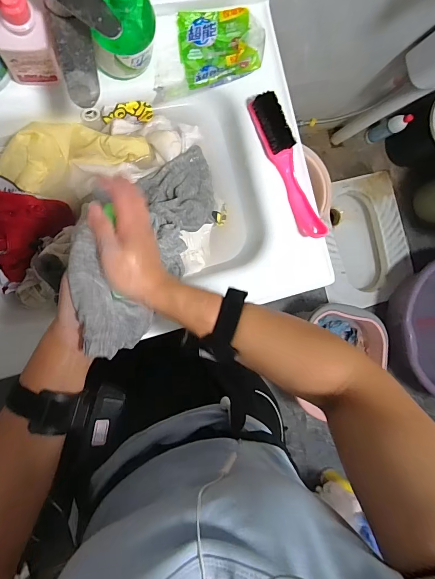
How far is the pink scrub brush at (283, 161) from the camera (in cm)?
50.5
